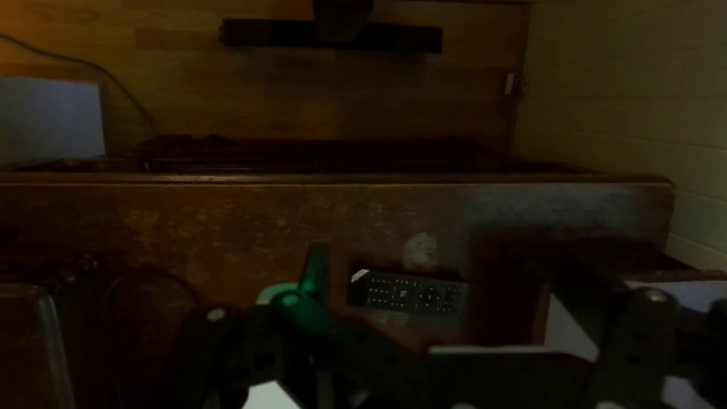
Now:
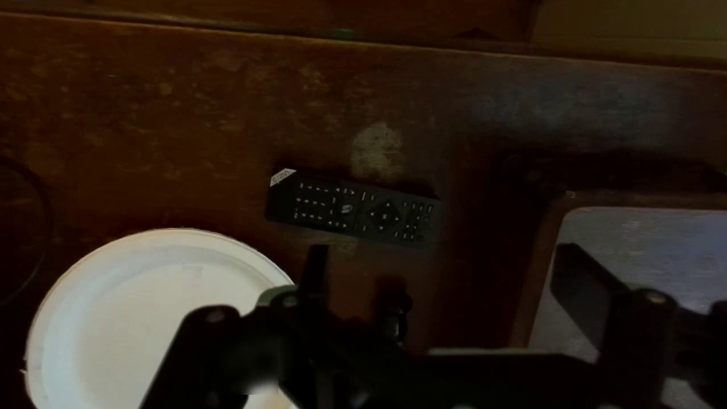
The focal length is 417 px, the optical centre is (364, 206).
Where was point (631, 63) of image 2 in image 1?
[585, 183]
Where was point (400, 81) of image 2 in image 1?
[434, 206]
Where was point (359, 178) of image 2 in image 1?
[409, 271]
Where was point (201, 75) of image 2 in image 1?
[304, 212]
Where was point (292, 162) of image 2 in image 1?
[363, 263]
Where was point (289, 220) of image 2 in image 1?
[364, 304]
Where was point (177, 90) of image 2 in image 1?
[288, 222]
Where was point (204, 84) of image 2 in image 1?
[306, 217]
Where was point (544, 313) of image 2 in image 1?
hidden
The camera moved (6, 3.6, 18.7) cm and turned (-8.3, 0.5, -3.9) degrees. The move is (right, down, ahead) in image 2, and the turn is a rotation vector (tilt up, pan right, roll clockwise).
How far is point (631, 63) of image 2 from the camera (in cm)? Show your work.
Same point in image 1: (585, 183)
Lens distortion: small
Without the rotation = (585, 183) rotated by (8.3, -0.5, 3.9) degrees = (587, 137)
Parallax in y = 137 − 63 = 74 px
Pixels from centre = 137 − 206 = -69 px
Depth = (focal length × move down − pixels from centre × move ahead) / parallax = (417 × 3.6 − (-69) × 18.7) / 74 = (1501.2 − (-1290.3)) / 74 = 2791.5 / 74 = 37.7 cm
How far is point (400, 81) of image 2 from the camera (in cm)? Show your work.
Same point in image 1: (434, 206)
Lens distortion: small
Without the rotation = (434, 206) rotated by (8.3, -0.5, 3.9) degrees = (433, 150)
Parallax in y = 150 − 81 = 69 px
Pixels from centre = 150 − 206 = -56 px
Depth = (focal length × move down − pixels from centre × move ahead) / parallax = (417 × 3.6 − (-56) × 18.7) / 69 = (1501.2 − (-1047.2)) / 69 = 2548.4 / 69 = 36.9 cm
